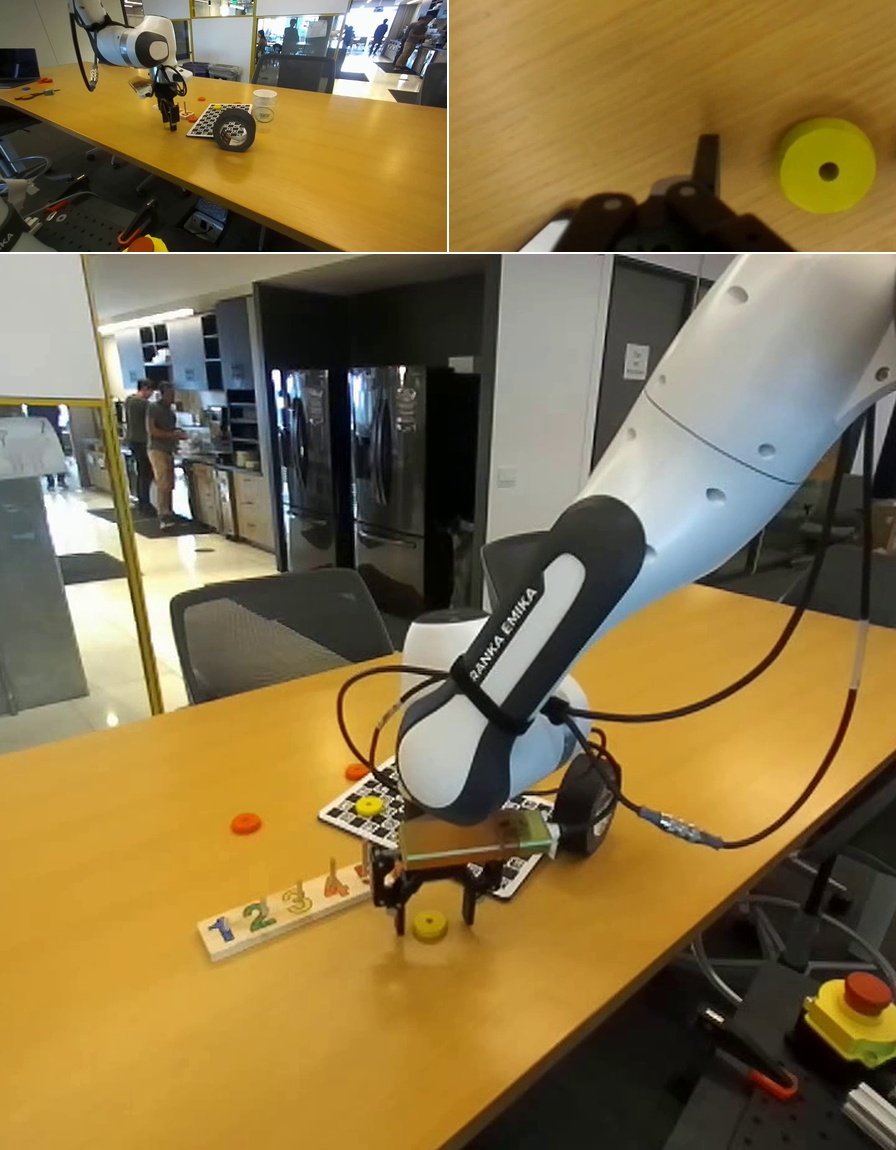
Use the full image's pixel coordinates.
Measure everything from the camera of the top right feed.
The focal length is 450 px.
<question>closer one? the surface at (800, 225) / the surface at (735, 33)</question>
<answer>the surface at (735, 33)</answer>
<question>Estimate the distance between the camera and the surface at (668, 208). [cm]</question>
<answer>around 11.9 centimetres</answer>
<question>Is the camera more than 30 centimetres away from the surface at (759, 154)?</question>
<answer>no</answer>
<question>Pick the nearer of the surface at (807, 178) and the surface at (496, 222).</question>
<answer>the surface at (807, 178)</answer>
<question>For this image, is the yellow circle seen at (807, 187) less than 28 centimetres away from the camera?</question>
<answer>yes</answer>
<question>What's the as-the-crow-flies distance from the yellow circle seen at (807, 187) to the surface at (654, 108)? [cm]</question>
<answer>around 6.1 centimetres</answer>
